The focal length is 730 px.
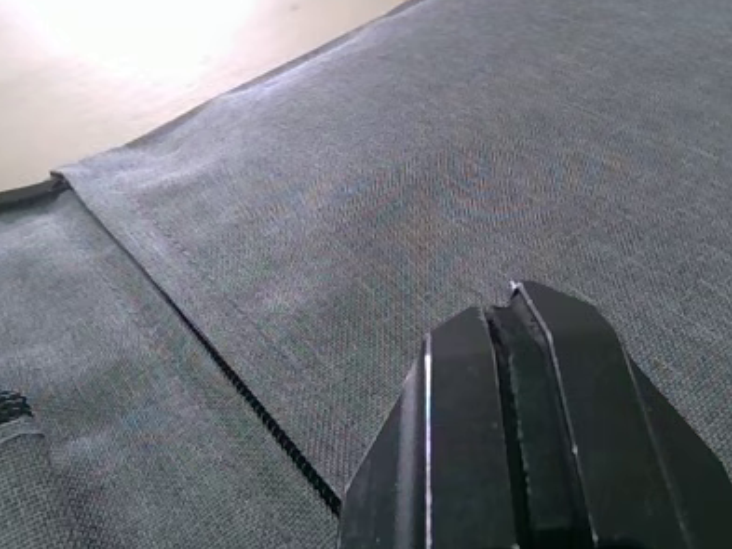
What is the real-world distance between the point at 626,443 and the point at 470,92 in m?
0.143

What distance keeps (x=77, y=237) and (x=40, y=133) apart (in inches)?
6.91

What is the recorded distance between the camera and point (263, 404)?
11.6cm

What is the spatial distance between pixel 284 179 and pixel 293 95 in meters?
0.053

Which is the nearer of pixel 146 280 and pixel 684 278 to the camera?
pixel 684 278

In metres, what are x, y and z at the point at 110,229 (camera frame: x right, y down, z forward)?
(-0.059, -0.010, 0.177)

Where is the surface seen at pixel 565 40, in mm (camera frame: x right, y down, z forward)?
(57, -67, 203)

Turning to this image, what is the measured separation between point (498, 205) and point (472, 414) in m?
0.088

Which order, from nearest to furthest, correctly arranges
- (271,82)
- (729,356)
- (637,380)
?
1. (637,380)
2. (729,356)
3. (271,82)

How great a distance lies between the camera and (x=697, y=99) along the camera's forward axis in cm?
16.3

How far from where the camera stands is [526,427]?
0.209 ft

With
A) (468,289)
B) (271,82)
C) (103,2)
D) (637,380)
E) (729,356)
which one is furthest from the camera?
(103,2)

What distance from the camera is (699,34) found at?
18.9 centimetres

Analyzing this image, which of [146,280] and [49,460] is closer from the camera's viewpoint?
[49,460]

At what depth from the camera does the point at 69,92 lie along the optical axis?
361mm

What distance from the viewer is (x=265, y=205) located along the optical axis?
16.1cm

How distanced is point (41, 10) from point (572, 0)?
0.363 m

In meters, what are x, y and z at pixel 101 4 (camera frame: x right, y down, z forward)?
(-0.157, -0.161, 0.450)

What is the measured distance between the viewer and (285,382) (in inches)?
4.65

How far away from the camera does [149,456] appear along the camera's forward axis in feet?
0.375

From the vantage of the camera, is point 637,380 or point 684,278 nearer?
point 637,380

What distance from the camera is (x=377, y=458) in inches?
2.74

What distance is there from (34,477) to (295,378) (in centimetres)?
3.9
